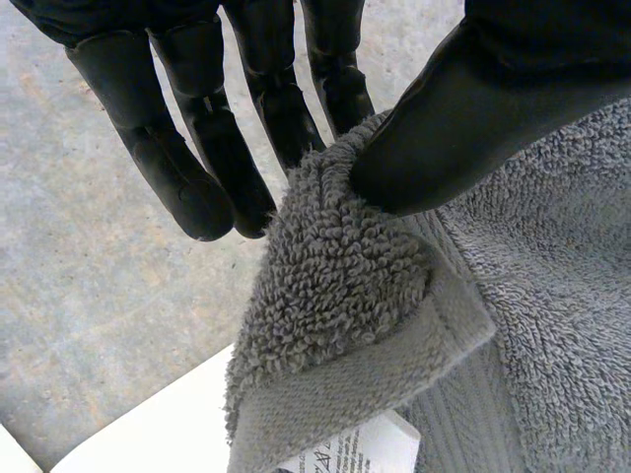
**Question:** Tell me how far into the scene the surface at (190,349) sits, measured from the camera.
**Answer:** 56.8 centimeters

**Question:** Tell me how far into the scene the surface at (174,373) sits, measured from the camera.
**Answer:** 56.3 centimeters

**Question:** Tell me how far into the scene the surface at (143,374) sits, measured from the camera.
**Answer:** 55.2 centimeters

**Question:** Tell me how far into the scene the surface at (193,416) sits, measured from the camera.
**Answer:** 46.0 centimeters

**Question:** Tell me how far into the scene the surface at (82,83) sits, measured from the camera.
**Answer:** 50.3 centimeters

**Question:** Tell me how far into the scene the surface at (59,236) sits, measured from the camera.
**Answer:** 51.0 centimeters

